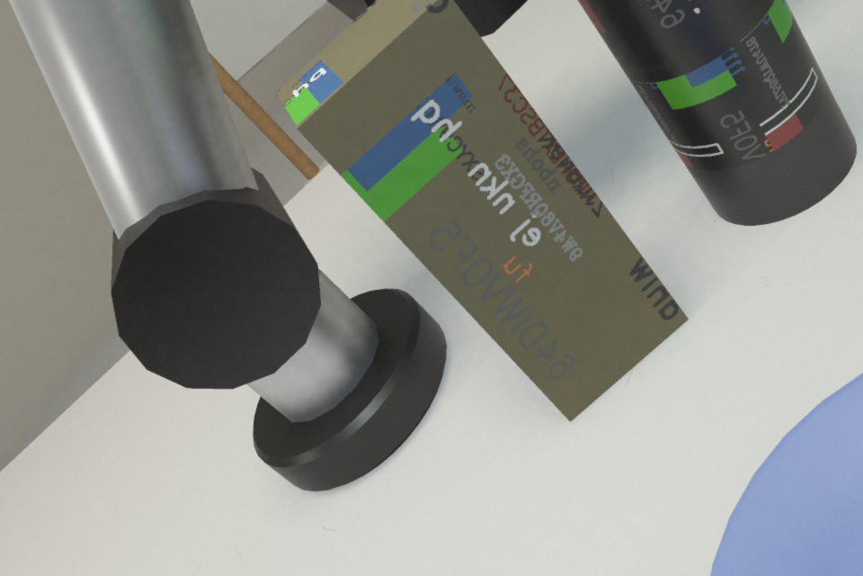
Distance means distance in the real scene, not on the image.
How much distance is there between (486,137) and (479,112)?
1.1 cm

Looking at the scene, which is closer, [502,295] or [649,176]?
[502,295]

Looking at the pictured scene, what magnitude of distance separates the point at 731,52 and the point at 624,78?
0.26 m

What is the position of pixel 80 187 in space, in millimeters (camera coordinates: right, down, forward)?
(-1351, -386, 3266)

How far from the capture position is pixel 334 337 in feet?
1.61

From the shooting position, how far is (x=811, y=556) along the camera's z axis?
287 mm

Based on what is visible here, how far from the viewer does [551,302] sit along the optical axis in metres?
0.39

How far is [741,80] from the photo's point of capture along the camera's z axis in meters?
0.38

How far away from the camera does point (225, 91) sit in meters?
1.38

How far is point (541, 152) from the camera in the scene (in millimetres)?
357

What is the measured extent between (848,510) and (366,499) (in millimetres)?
266

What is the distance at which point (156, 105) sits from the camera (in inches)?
16.10

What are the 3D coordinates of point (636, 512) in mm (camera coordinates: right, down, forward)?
(87, 95, 359)

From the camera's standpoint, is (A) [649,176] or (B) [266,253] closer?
(B) [266,253]

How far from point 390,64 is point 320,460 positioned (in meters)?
0.25

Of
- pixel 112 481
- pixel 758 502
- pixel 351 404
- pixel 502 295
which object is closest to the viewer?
pixel 758 502

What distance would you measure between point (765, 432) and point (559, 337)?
9.8 centimetres

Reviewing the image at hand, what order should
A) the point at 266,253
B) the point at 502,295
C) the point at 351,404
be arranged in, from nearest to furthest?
1. the point at 502,295
2. the point at 266,253
3. the point at 351,404

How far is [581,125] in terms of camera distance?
2.016ft

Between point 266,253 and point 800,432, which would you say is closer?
point 800,432

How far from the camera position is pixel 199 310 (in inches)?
17.10

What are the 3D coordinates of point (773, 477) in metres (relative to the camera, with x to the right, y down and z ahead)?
(0.122, 0.068, 0.303)

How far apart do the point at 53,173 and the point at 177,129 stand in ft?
10.15
